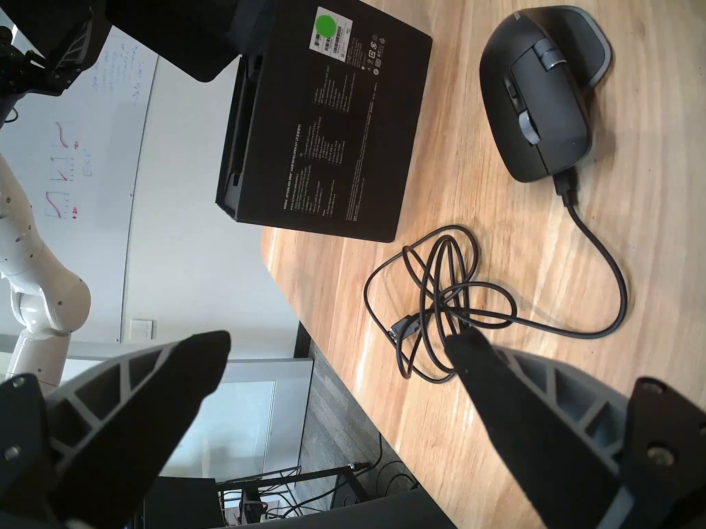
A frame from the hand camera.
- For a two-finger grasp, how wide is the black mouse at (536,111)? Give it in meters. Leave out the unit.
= 0.062
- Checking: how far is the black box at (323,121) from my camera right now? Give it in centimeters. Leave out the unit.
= 27.7
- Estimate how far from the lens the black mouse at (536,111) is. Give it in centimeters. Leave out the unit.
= 16.7
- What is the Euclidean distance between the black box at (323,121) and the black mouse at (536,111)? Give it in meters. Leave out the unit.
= 0.165
